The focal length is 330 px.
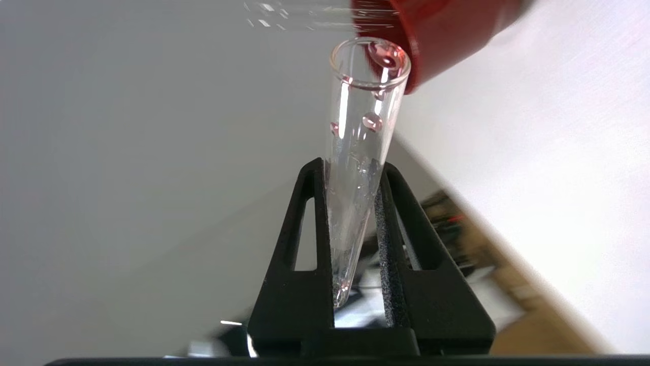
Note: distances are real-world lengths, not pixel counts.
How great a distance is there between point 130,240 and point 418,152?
1.587ft

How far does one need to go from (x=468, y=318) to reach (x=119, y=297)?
70.6 cm

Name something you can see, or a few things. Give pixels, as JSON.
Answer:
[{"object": "red-pigment test tube", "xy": [362, 132]}]

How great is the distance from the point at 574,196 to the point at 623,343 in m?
0.17

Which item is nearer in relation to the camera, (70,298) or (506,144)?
(506,144)

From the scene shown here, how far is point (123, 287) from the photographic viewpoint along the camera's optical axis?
1.957ft

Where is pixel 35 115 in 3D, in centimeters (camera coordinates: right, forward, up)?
(-30.4, 34.4, 6.9)

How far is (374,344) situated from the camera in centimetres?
6.0

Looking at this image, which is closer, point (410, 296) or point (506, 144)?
point (410, 296)

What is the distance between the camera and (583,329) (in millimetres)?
361

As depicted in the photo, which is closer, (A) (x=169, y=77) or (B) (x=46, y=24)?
(B) (x=46, y=24)

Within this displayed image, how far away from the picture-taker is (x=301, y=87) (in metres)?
0.48

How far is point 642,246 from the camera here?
235mm

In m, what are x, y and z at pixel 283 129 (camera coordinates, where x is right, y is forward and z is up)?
(-0.060, 0.517, 0.080)

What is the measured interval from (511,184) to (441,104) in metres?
0.12

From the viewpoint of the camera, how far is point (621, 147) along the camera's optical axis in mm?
210

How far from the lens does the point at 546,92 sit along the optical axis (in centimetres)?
24.1

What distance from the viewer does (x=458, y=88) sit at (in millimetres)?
336
